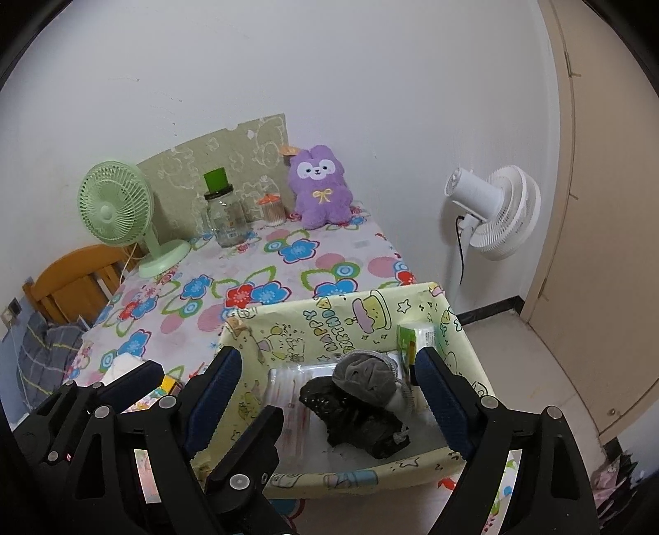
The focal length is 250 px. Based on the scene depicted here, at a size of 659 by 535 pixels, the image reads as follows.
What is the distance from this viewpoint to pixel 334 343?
24.6 cm

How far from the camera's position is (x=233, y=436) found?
6.44 inches

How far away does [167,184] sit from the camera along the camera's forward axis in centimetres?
59.6

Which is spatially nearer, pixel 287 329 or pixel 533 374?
pixel 287 329

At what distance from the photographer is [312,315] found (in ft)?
0.747

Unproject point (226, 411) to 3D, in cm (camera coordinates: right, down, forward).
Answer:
(-7.8, 10.1, 16.8)

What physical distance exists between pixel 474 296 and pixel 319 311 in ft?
3.556

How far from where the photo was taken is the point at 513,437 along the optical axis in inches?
2.12

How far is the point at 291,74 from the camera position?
0.485 meters

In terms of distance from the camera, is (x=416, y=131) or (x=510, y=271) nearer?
(x=416, y=131)

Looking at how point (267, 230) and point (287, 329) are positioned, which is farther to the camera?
point (267, 230)

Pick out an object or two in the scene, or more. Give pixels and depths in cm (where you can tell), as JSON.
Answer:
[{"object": "green-and-white tissue pack", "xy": [414, 336], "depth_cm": 18.6}, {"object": "purple plush toy", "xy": [319, 187], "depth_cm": 55.7}, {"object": "small orange-capped container", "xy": [274, 210], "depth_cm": 61.9}, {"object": "grey soft pouch", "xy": [363, 375], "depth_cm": 20.0}, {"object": "clear plastic packet", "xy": [284, 395]}, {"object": "flower-patterned tablecloth", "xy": [264, 268], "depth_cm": 48.1}]

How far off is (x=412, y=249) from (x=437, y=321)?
686mm

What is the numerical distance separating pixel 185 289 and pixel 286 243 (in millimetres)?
240

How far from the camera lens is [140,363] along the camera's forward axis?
28.8cm

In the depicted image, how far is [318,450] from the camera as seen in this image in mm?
194

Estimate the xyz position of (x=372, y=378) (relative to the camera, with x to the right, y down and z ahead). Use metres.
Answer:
(0.037, 0.080, 0.197)

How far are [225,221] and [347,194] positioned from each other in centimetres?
29.6
